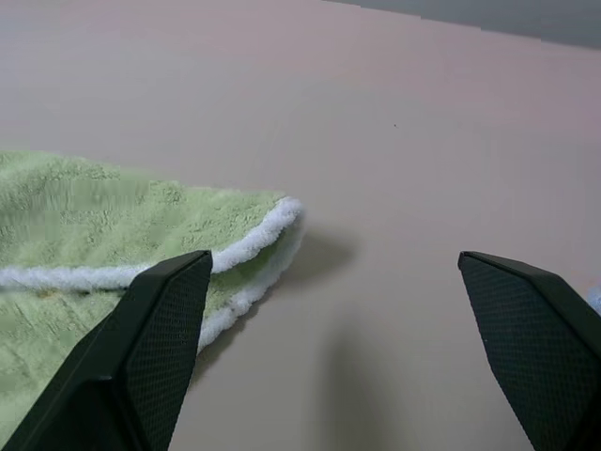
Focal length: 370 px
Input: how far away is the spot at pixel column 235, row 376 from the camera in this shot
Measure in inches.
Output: I'd say 5.4 inches.
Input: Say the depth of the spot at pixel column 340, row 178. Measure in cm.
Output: The camera is 19.9 centimetres from the spot at pixel column 340, row 178.
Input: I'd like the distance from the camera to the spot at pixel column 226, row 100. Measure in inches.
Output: Looks like 9.8 inches.
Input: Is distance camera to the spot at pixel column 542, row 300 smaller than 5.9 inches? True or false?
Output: True
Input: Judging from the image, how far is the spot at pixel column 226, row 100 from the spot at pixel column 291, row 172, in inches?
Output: That's roughly 3.3 inches.
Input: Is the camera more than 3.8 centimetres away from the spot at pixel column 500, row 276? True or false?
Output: True
